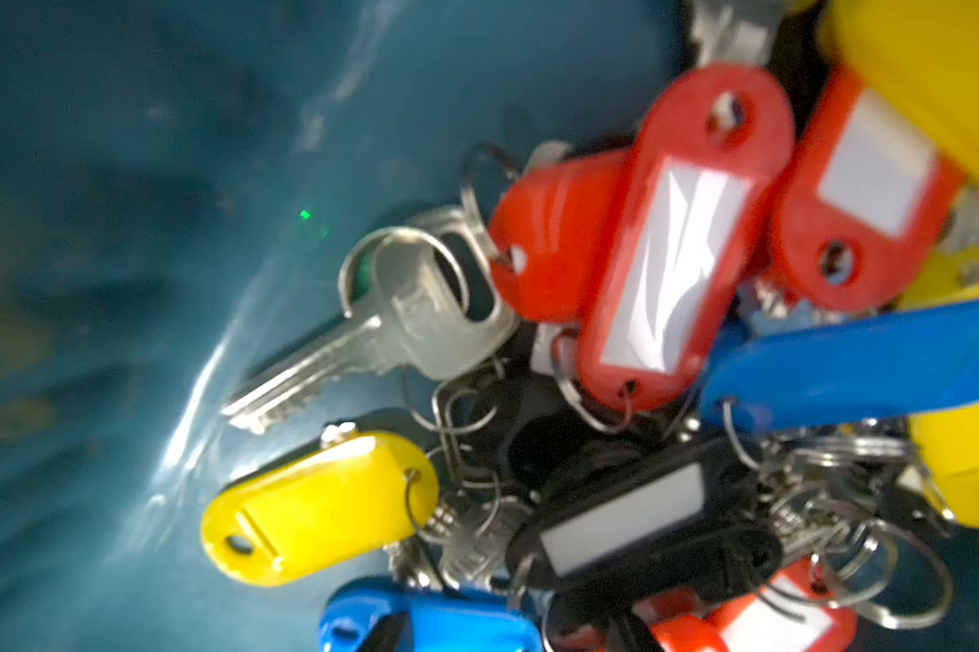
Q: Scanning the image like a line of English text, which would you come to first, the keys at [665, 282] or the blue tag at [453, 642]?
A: the blue tag
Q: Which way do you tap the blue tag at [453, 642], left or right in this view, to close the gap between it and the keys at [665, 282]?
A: right
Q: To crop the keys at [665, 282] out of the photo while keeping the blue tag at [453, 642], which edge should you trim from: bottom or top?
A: top
